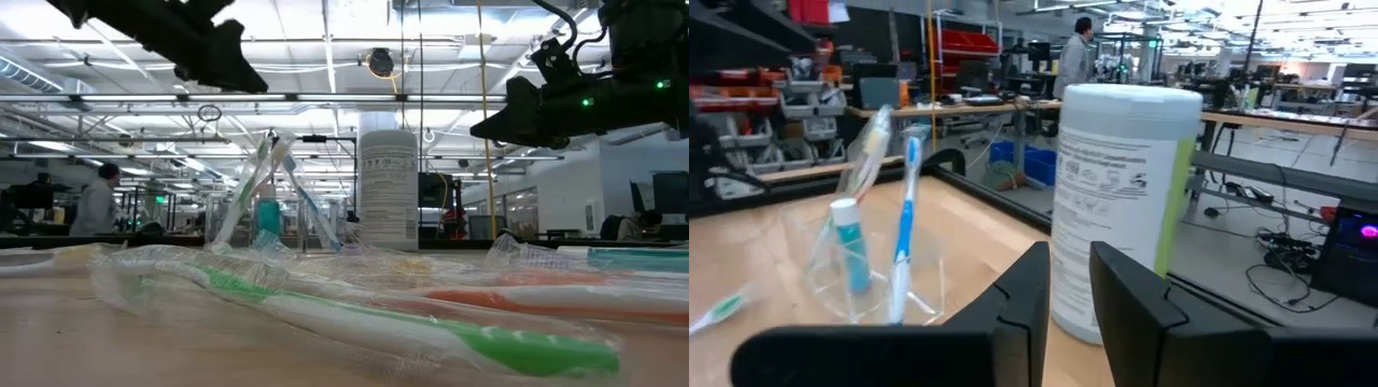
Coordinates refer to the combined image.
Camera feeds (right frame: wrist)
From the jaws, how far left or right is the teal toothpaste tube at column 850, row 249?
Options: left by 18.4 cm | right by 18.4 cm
left by 18.4 cm

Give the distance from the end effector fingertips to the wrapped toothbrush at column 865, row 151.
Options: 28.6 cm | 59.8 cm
28.6 cm

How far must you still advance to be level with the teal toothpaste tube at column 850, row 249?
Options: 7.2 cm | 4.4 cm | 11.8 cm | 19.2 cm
19.2 cm

